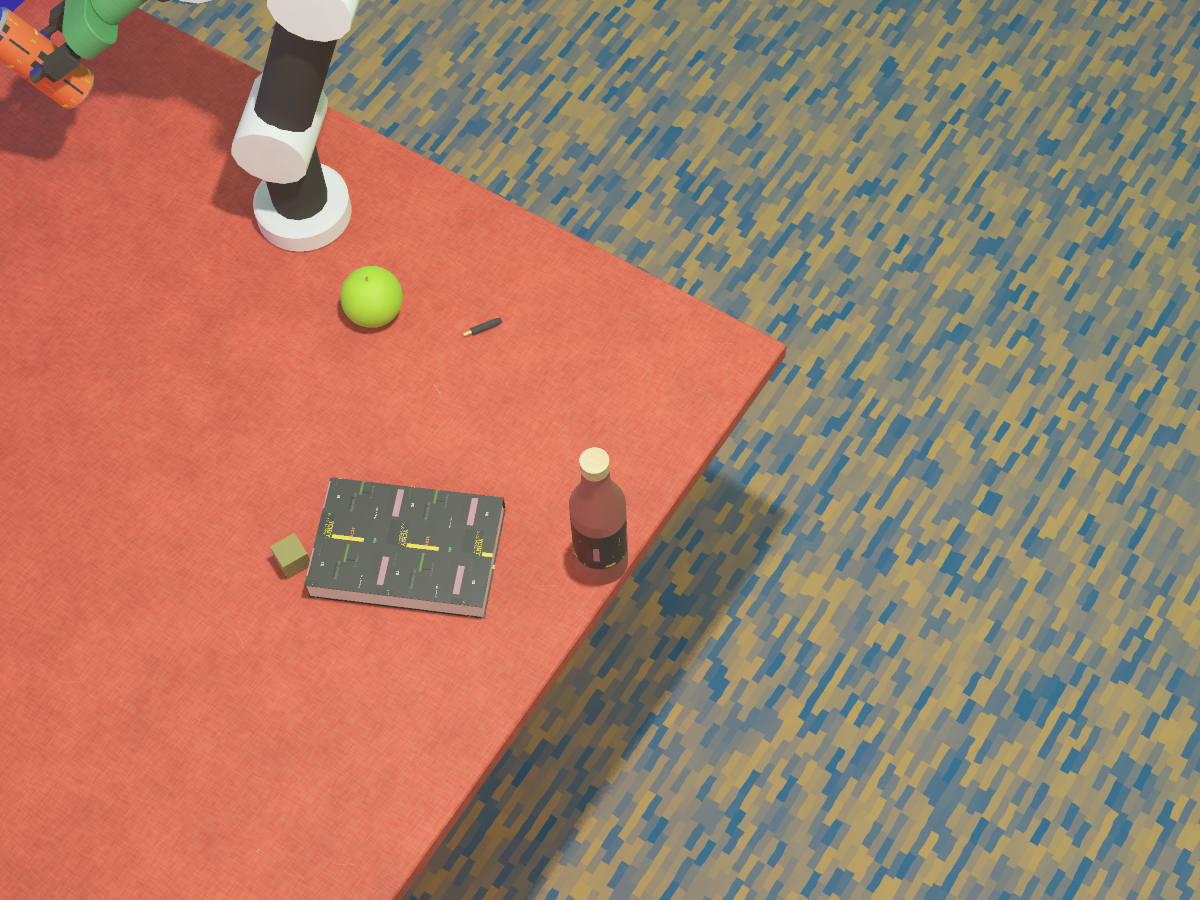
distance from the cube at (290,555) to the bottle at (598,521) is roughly 36 cm
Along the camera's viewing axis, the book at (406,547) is 207 cm out.
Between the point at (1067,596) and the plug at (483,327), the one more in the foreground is the plug at (483,327).
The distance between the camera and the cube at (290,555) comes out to 207 cm.
